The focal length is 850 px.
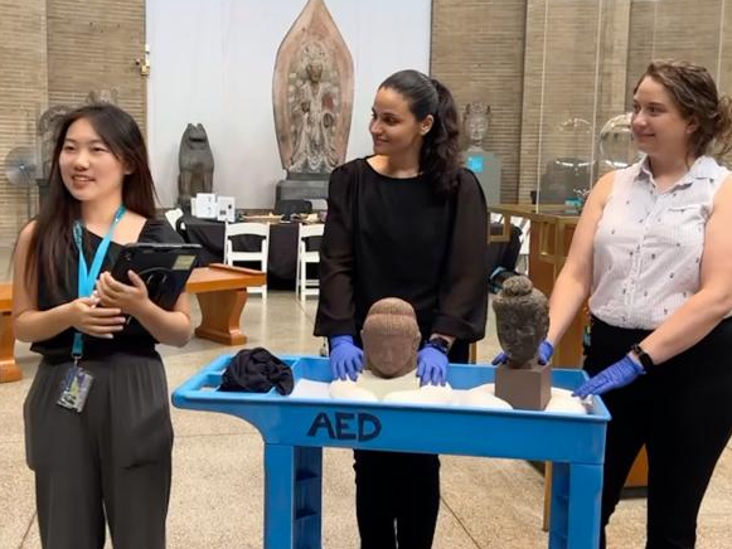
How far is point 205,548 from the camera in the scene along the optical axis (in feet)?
10.6

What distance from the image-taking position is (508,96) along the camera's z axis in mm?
14797

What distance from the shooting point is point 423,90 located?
227 centimetres

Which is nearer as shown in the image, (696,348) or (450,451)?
(450,451)

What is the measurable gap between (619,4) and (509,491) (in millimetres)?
7313

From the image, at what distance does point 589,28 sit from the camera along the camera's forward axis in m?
9.62

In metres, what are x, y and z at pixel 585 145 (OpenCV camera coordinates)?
(2.49, -1.47, 9.71)

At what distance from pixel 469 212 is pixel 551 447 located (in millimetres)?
782

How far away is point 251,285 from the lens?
670 centimetres

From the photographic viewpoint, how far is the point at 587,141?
32.0ft

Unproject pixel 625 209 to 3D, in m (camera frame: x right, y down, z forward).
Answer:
(0.69, -0.17, 2.27)

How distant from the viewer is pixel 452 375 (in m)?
2.21

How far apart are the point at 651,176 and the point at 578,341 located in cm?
189

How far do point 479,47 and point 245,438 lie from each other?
11.5 metres

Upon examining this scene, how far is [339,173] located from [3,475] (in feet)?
8.15

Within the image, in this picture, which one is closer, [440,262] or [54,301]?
[54,301]

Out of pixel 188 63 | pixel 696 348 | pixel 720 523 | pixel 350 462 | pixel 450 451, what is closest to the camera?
pixel 450 451

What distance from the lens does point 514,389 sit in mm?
1908

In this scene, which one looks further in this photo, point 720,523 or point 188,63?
point 188,63

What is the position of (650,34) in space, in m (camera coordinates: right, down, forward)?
(3.62, -3.06, 10.88)

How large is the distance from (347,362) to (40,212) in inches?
32.4

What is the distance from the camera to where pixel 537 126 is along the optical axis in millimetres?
14496

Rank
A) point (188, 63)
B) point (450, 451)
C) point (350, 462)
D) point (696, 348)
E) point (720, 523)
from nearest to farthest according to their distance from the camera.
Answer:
point (450, 451), point (696, 348), point (720, 523), point (350, 462), point (188, 63)
